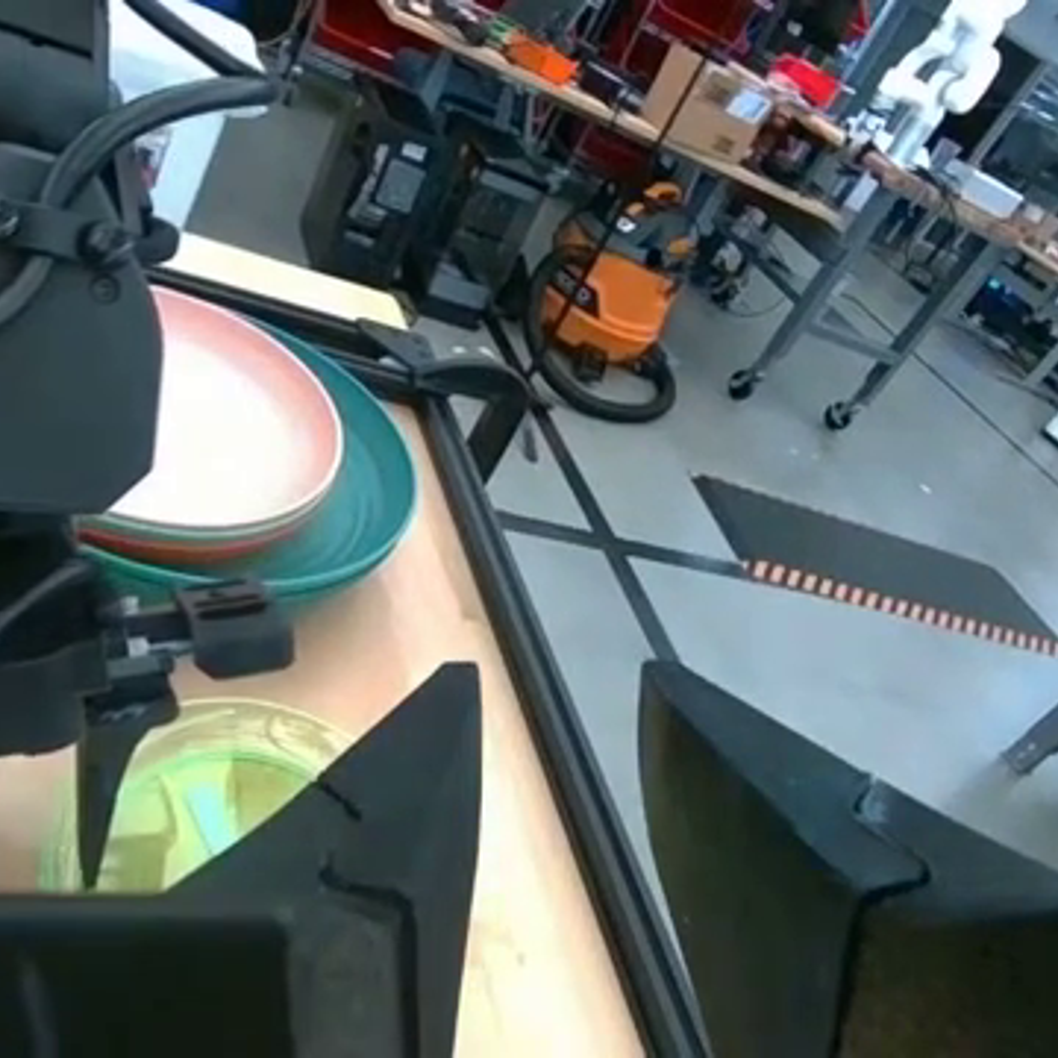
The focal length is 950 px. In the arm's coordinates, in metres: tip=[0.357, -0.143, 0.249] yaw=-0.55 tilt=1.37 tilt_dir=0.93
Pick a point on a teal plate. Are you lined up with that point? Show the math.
Teal plate: at (351, 533)
Where the gripper would land if lowered straight down: below the picture
Gap right in the picture ≈ 0.018 m
Gap up in the picture ≈ 0.340 m
Picture right, in the arm's axes = (cos(yaw), sin(yaw)) = (cos(-0.55), sin(-0.55)) = (0.853, -0.523)
Picture up, in the arm's axes = (-sin(yaw), cos(yaw)) = (0.523, 0.853)
Move = gap right × picture right + gap up × picture up = 0.018 × (0.853, -0.523) + 0.340 × (0.523, 0.853) = (0.193, 0.281) m
New position = tip + move = (0.357, -0.143) + (0.193, 0.281) = (0.550, 0.138) m
Length of the move = √(0.193² + 0.281²) = 0.341 m
Lined up (within 0.02 m)? 0.341 ≥ 0.02, so no
